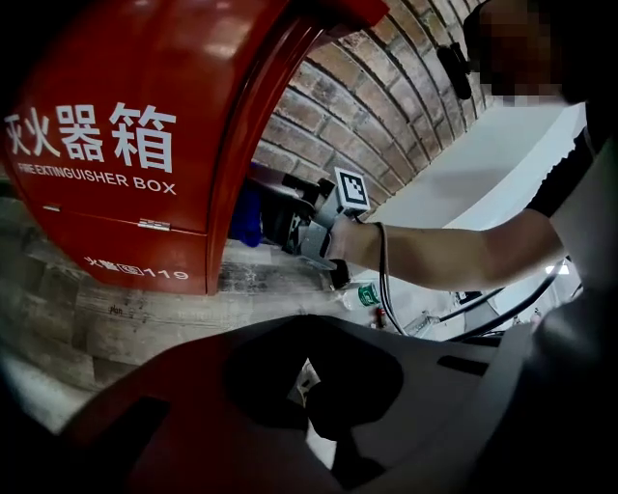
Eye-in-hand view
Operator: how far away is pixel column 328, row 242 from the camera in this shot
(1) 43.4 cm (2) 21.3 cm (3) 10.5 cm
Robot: 2
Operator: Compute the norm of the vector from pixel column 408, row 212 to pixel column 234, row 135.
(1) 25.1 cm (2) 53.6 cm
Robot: 2
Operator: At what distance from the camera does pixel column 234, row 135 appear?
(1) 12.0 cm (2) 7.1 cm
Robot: 2
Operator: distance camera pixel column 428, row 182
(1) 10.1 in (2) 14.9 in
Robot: 2
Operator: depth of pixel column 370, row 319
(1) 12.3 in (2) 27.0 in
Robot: 2
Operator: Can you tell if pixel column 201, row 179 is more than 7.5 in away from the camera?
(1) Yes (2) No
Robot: 2
